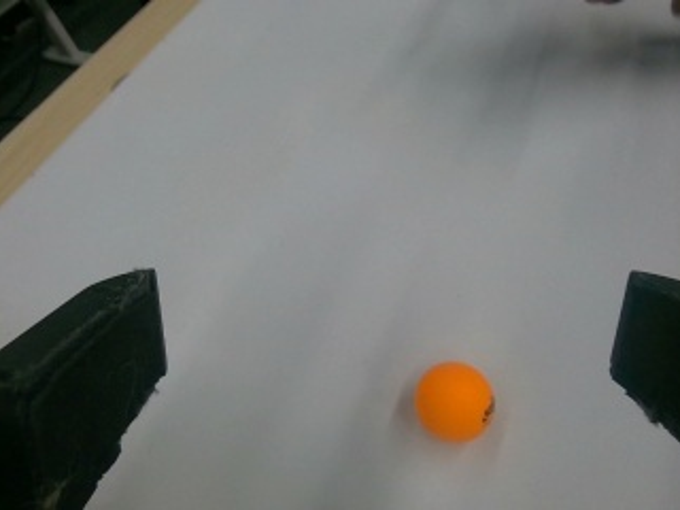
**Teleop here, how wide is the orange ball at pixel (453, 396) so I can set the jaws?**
about 3.9 centimetres

